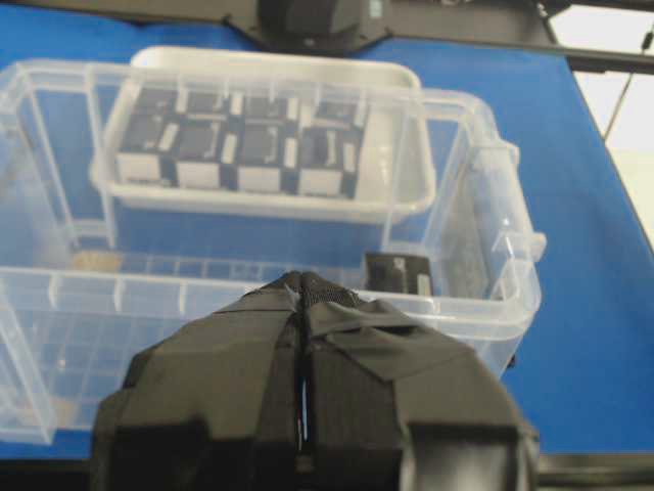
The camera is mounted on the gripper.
**Next: point 52,338 or the box located at 399,274, which is closer to the camera? Tell me briefly.**
Closer: point 52,338

**Judging from the image, how far is point 577,248 from the box located at 399,274? Round it. Tell me briefly.**
They're about 21 centimeters apart.

**Depth-wise, point 390,119 or point 542,225: which comes first? Tell me briefly.**
Point 390,119 sits closer.

**Between point 390,119 and point 35,39, what's the distance? Round it. Tell me briefly.**
50 centimeters

**Where along the depth axis is point 54,17, counting from the camera? Round it. Tell me briefly.**
It's 79 centimeters away.

**dist point 54,17 to point 562,362? Round it. Tell me briefly.**
approx 69 centimeters

